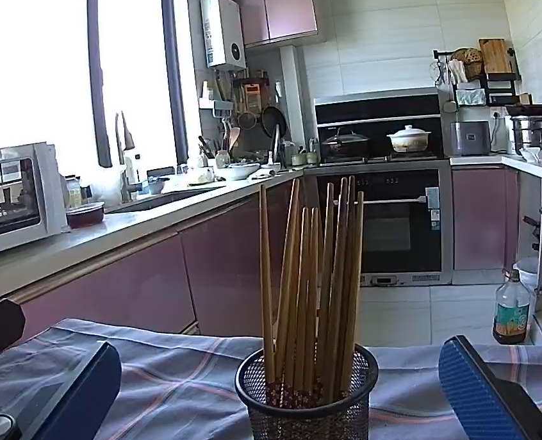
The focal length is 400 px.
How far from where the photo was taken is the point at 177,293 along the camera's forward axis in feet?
3.843

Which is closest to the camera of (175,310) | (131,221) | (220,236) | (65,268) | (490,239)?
(65,268)

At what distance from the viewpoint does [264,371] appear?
0.855 ft

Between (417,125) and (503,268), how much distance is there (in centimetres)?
111.9

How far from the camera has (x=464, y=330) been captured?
5.653ft

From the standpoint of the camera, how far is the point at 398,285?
2408mm

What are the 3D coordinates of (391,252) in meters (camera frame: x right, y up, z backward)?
(0.762, -0.203, -2.399)

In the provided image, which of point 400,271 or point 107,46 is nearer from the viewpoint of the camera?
point 107,46

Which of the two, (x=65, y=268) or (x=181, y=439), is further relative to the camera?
(x=65, y=268)

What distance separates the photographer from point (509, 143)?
2.137 metres

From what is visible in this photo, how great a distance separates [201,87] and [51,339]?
221.6 centimetres

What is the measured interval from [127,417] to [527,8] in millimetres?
2689

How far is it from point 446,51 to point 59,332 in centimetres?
287.5

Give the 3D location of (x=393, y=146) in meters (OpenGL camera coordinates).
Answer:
(0.812, 0.496, -2.511)

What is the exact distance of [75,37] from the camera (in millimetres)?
1608

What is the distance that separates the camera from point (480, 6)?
2286 millimetres

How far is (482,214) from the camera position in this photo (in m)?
2.122

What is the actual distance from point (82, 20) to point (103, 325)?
5.724 feet

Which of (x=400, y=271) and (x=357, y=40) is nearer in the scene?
(x=400, y=271)

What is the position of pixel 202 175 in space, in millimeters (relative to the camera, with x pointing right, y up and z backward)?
(-375, 245, -2116)

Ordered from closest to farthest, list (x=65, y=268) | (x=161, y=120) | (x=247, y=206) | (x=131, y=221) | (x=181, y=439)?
1. (x=181, y=439)
2. (x=65, y=268)
3. (x=131, y=221)
4. (x=247, y=206)
5. (x=161, y=120)

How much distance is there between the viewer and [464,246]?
2.209 meters

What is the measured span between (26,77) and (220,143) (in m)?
1.388
